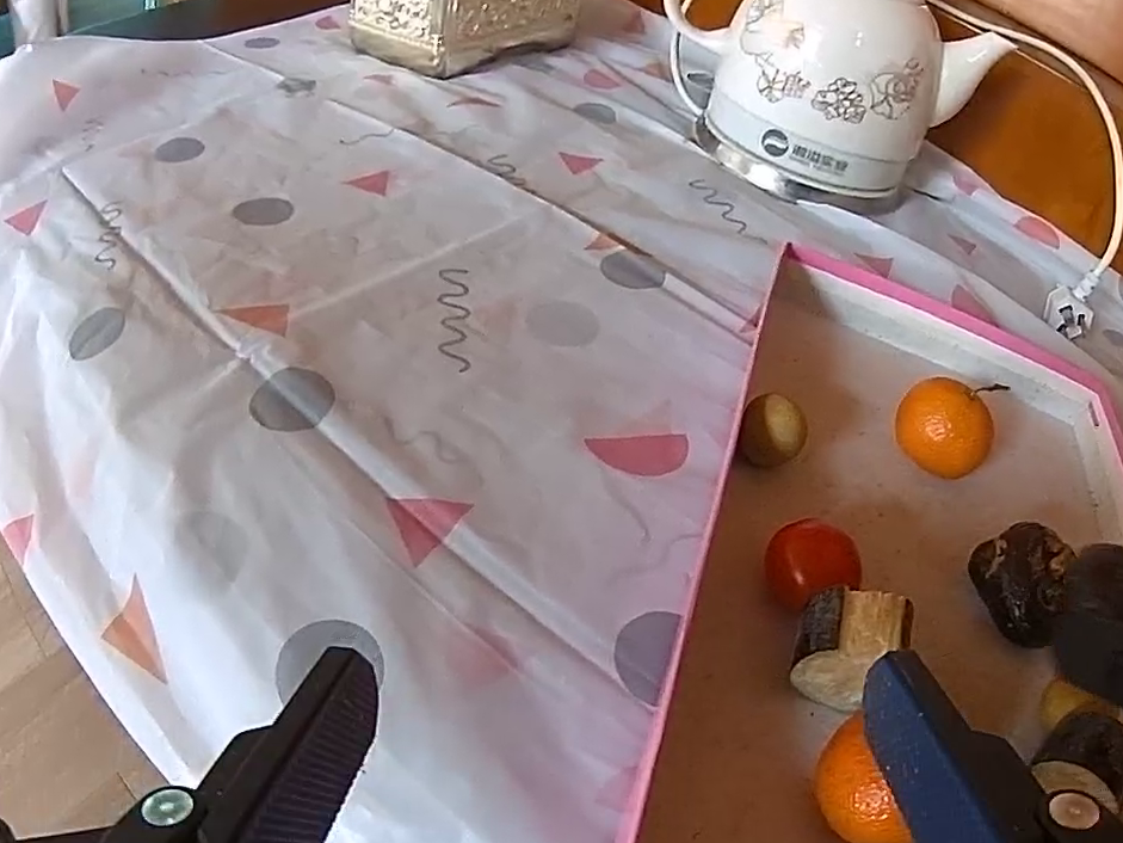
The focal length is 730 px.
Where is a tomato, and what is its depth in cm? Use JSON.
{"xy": [806, 559], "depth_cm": 20.4}
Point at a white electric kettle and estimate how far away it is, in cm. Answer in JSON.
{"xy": [839, 68], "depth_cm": 37.5}
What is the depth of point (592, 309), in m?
0.306
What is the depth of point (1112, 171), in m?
0.425
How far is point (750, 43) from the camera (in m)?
0.399
